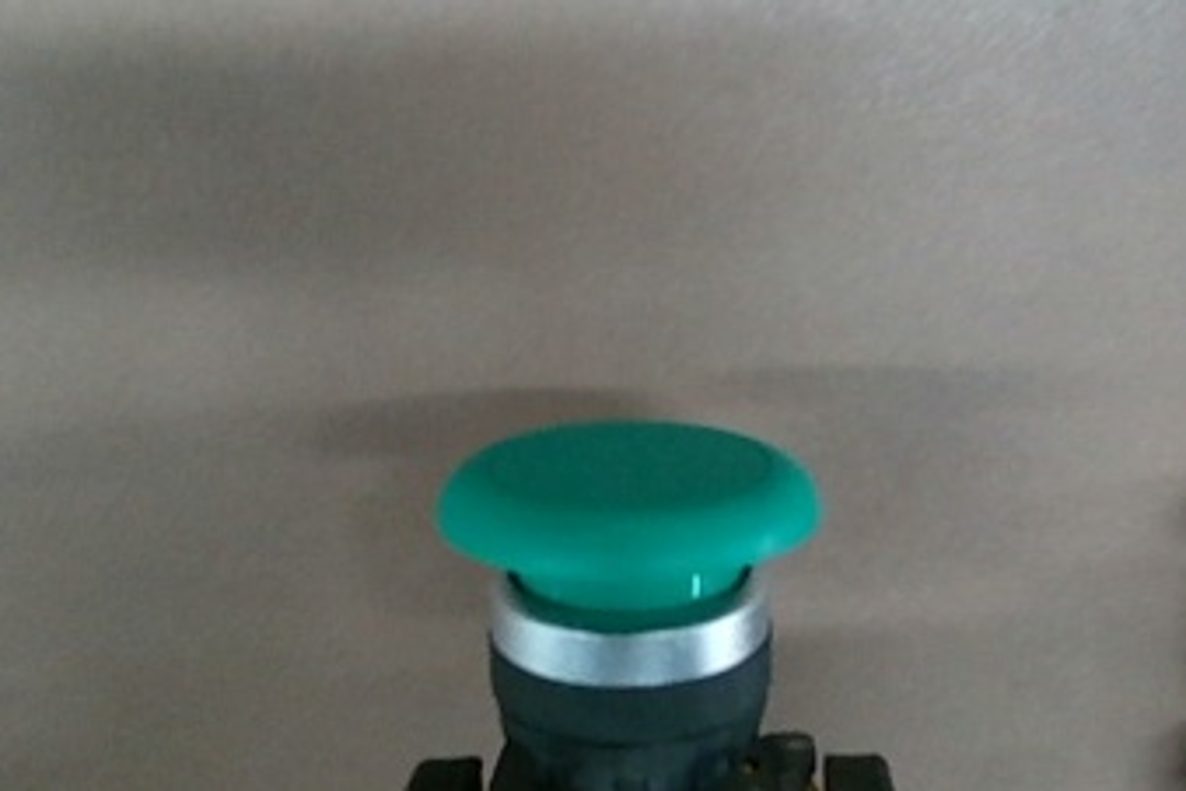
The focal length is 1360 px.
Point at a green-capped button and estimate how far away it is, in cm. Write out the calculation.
Location: (627, 523)
Edges: (442, 525), (813, 525)
Apparent size = 813 - 442 = 371 px
Real size ~ 3.6 cm
Depth = focal length * real size / apparent size = 1360 * 3.6 / 371 = 13.2 cm
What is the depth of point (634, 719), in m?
0.13
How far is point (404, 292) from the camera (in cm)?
17.2
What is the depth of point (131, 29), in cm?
16.2
